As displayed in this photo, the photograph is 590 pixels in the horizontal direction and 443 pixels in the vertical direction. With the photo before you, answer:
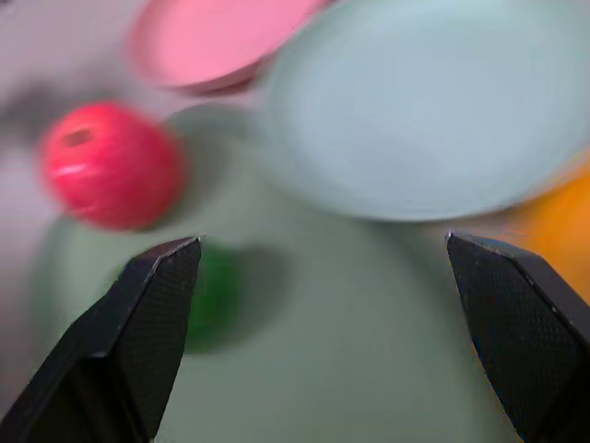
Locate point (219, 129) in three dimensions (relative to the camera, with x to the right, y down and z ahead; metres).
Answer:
(-0.052, -0.067, 0.266)

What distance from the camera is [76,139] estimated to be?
209mm

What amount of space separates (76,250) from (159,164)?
0.335ft

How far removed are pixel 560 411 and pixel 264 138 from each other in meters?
0.20

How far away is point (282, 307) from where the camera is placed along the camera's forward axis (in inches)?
7.58

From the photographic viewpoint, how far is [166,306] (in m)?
0.08

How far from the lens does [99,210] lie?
0.683ft

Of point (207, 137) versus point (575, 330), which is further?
point (207, 137)

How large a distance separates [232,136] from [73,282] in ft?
0.49

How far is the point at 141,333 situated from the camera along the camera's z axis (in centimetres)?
6.4

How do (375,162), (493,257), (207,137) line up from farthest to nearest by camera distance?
(207,137), (375,162), (493,257)

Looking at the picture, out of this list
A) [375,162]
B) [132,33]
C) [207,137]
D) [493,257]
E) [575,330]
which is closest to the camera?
[575,330]

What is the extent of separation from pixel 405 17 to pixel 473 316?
241mm

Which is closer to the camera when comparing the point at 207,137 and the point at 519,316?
the point at 519,316

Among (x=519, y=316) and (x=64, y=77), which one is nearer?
(x=519, y=316)

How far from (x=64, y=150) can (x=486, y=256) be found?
0.22 m

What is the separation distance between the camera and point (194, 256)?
9.5cm

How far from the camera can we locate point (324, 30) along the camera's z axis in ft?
0.87

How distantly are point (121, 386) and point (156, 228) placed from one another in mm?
196

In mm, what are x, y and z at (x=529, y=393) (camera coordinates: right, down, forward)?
(45, 32, 67)

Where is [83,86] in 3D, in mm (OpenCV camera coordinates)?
(-210, -136, 365)

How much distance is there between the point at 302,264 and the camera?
20.0 centimetres

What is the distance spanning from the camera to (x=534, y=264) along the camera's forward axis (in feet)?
0.23
